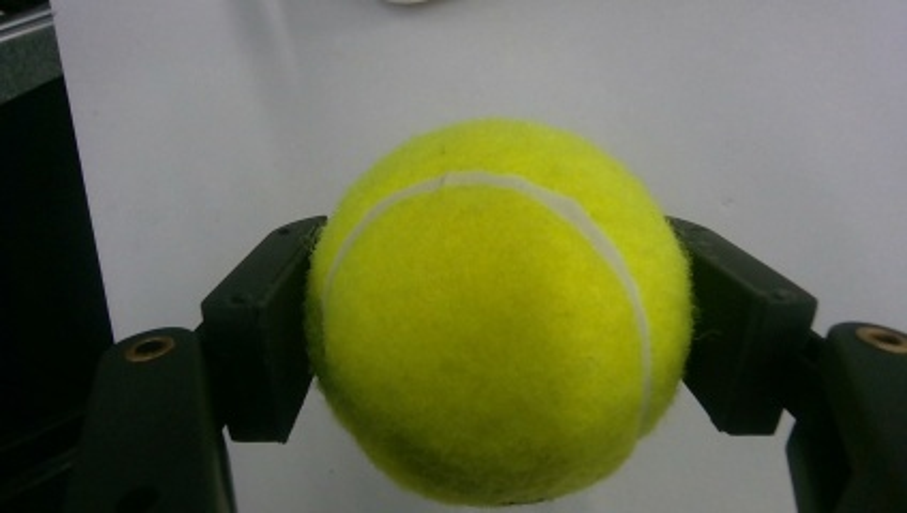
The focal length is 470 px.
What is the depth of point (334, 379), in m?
0.08
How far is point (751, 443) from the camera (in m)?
0.16
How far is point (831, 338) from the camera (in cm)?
6.7
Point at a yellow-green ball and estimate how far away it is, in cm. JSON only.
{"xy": [499, 315], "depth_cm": 6.5}
